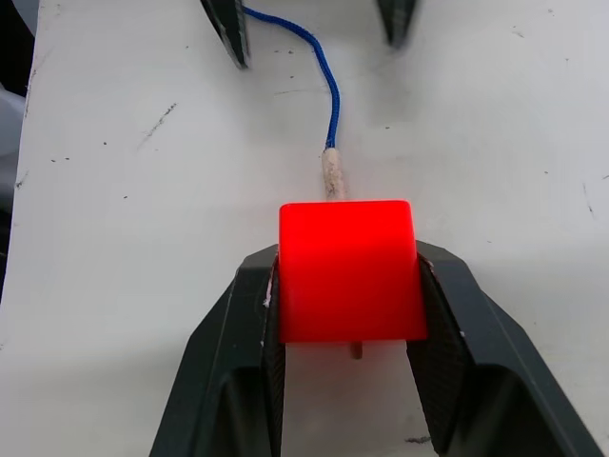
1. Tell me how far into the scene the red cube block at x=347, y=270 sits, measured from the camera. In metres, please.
About 0.077 m.
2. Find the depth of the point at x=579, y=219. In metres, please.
About 0.105 m.
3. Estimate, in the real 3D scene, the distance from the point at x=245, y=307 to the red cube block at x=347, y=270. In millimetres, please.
About 23 mm.
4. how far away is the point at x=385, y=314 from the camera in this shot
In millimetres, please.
About 74 mm.
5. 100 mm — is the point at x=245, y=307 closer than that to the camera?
Yes.
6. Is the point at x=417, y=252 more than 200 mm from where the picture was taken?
No.
